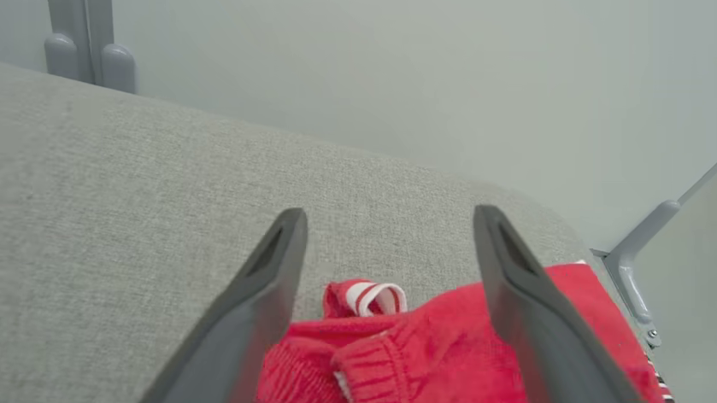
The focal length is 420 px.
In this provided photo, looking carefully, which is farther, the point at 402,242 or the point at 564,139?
the point at 564,139

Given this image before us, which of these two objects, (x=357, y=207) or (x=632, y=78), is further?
(x=632, y=78)

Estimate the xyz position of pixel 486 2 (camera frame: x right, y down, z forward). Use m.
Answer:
(0.164, -0.254, 0.519)

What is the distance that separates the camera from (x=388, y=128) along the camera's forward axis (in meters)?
0.650

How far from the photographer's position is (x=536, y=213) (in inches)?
15.10

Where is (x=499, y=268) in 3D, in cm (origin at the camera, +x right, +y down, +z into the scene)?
(2.9, 1.4, 8.6)

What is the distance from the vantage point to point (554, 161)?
0.689m

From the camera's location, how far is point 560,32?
0.543 metres

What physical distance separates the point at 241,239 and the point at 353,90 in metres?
0.419

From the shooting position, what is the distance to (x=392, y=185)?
325 millimetres

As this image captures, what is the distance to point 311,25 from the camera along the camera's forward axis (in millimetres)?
543

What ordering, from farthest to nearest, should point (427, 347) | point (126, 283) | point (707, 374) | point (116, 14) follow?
point (707, 374) → point (116, 14) → point (126, 283) → point (427, 347)

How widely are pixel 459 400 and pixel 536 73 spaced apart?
1.840ft

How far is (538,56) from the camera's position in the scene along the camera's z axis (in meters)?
0.566

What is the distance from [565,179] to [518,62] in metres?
0.250

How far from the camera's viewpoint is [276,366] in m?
0.133

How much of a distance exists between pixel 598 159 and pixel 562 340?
0.722m

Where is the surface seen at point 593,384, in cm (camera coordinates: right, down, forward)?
(3.6, 2.8, 6.3)

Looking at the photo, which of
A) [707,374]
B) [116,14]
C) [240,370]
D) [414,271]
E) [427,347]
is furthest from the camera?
[707,374]

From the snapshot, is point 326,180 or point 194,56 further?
point 194,56

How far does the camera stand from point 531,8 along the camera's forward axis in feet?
1.713

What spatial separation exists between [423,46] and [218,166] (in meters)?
0.386

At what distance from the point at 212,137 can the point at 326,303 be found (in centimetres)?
16.2
